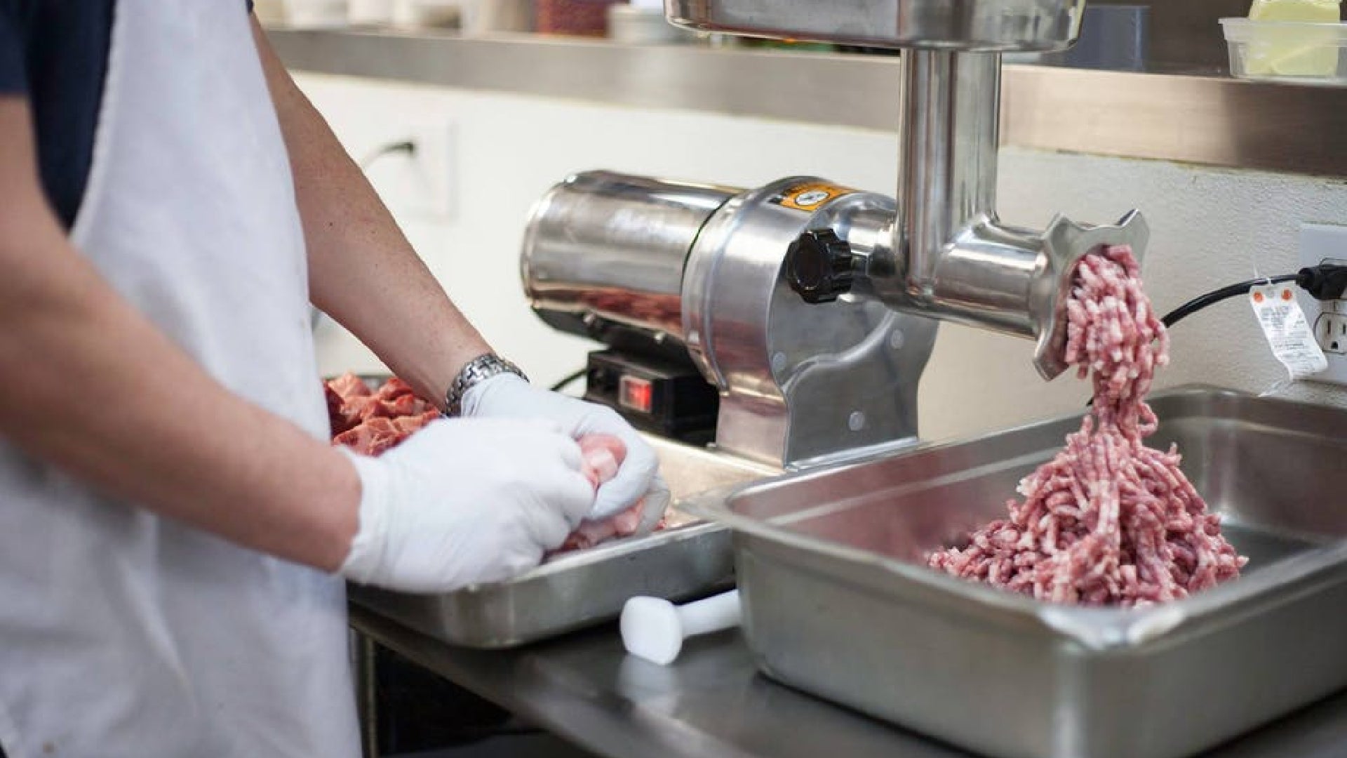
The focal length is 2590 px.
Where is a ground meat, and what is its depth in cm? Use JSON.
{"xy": [1106, 476], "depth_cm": 151.4}
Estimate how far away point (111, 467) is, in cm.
133.6
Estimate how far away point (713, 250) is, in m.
1.76
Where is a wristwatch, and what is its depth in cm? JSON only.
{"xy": [476, 378], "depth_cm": 169.7}
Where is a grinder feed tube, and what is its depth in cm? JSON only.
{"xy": [964, 220], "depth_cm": 160.1}
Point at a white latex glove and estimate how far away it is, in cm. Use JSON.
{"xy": [466, 503], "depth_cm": 145.3}
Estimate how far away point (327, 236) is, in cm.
169.6
